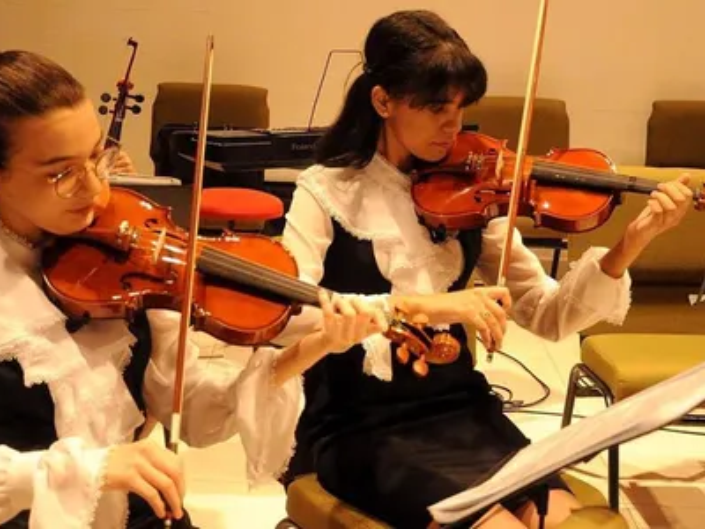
How much farther from the viewer is the chair cushion at (238, 205) than the puffed sleeve at (224, 401)? In feet, please. Just the number.
=> 7.3
Which of the spot at (351, 117) and the spot at (20, 268) is at the front, depth-wise?
=> spot at (20, 268)
Could you estimate how far the eyeglasses is from the camera? In feet, please. Just the number.
=> 7.6
What is the true 3D distance from the chair cushion at (238, 205) to the puffed sleeve at (224, 401)? In feet, please. Just the number.
=> 7.4
Taking depth into account, what's the distance between the eyeglasses at (80, 173) and the spot at (420, 404)? In feet, please. Just the number.
=> 2.7
I want to know how far the spot at (420, 404) is from the camera. In feet, please. Just the number.
=> 9.2
Distance of the spot at (474, 404) from the lens? In feet, please. Just the number.
=> 9.4
